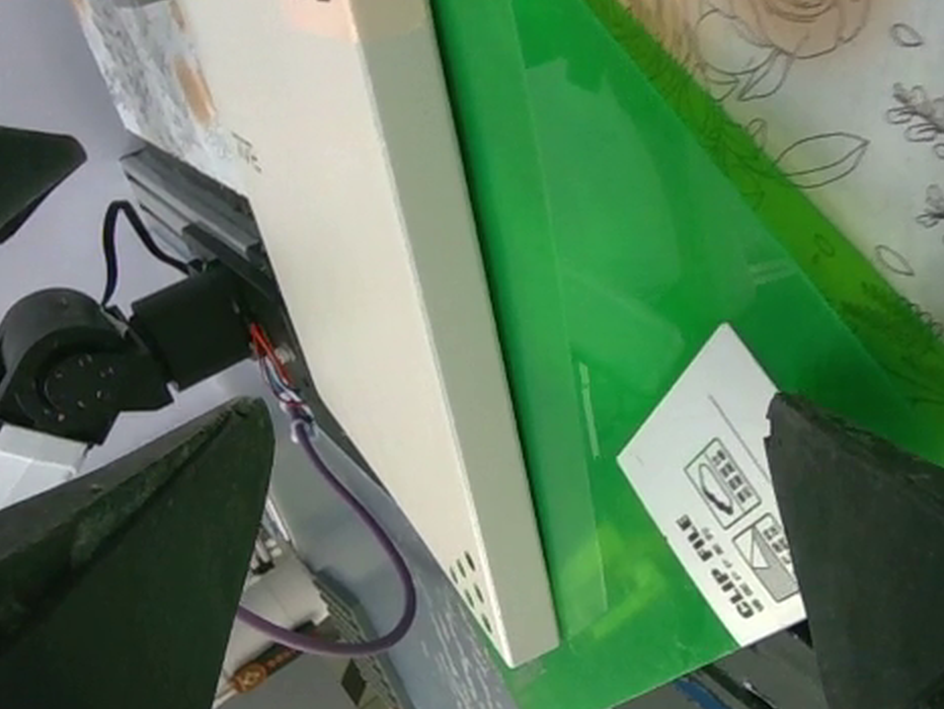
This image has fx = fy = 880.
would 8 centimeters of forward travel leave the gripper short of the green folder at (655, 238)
no
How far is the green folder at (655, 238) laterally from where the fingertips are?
Roughly 2.8 centimeters to the right for the green folder at (655, 238).
